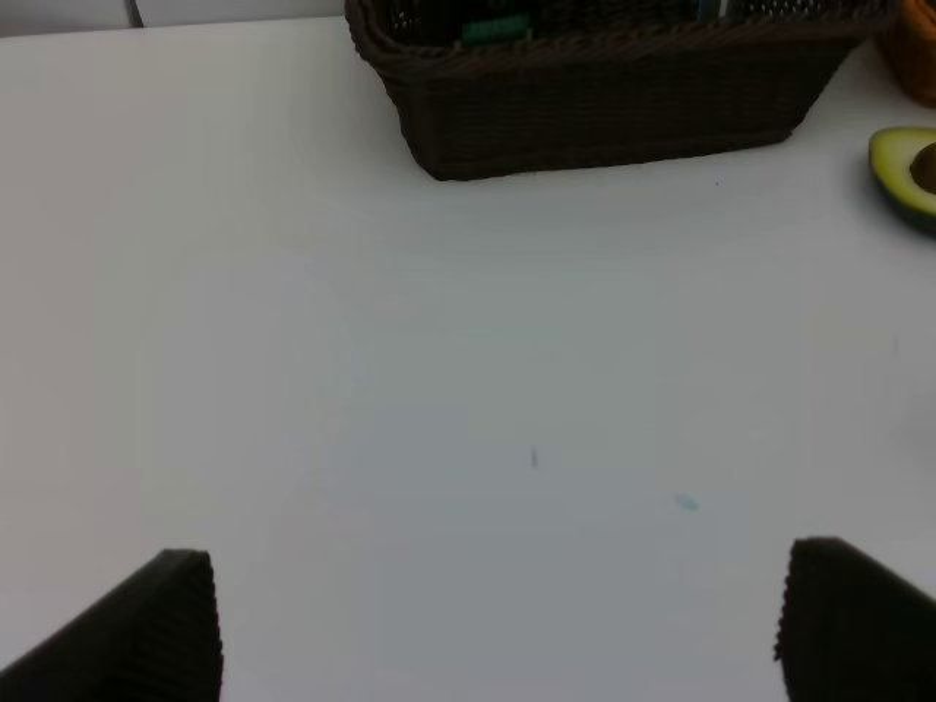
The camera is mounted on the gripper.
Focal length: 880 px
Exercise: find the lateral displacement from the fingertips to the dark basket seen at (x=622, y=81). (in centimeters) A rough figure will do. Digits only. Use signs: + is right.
8
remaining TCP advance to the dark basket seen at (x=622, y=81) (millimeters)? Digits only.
399
